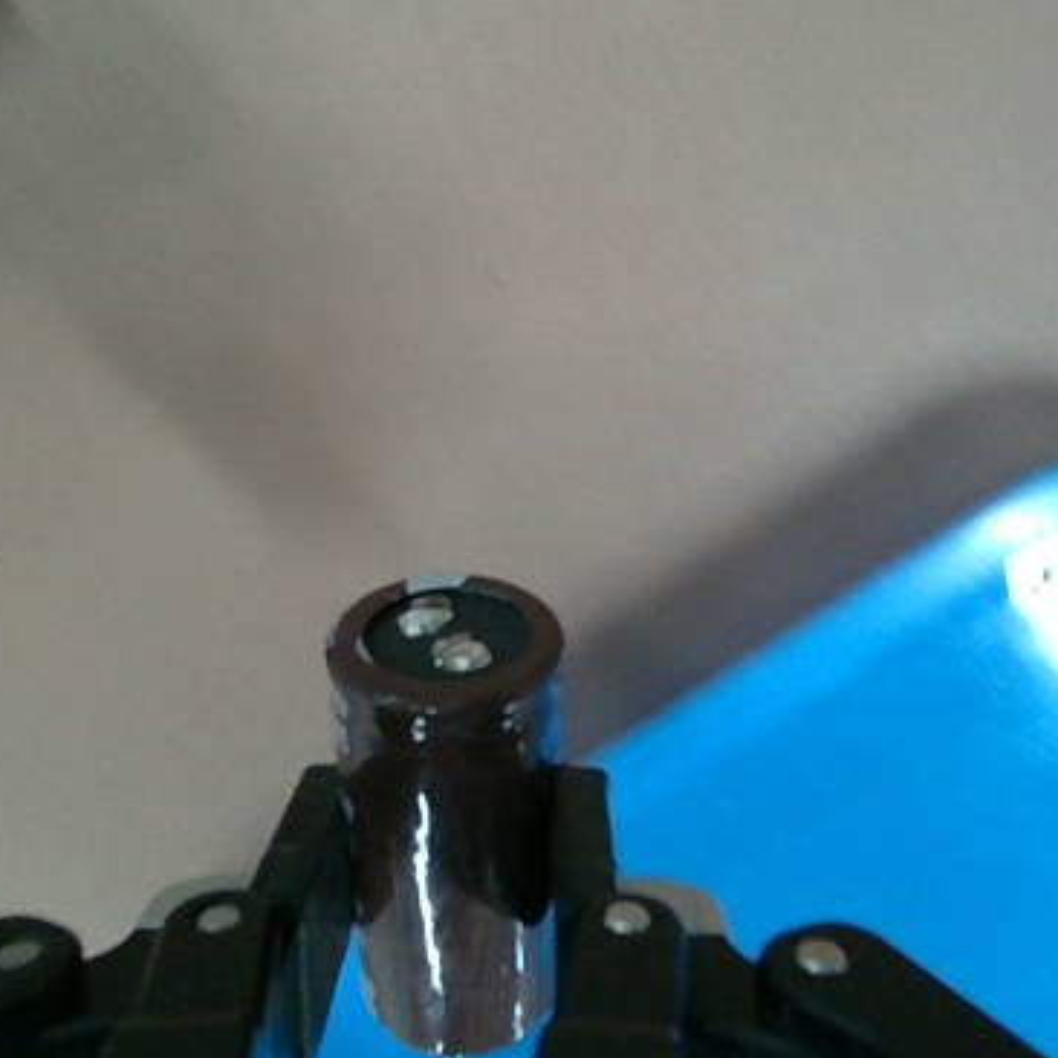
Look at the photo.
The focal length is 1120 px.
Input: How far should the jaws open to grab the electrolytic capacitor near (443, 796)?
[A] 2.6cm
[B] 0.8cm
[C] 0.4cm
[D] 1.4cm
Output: [A]
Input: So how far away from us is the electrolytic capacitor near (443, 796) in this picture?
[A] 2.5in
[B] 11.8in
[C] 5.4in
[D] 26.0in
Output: [C]
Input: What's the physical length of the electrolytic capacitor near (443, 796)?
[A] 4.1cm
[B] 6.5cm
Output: [B]
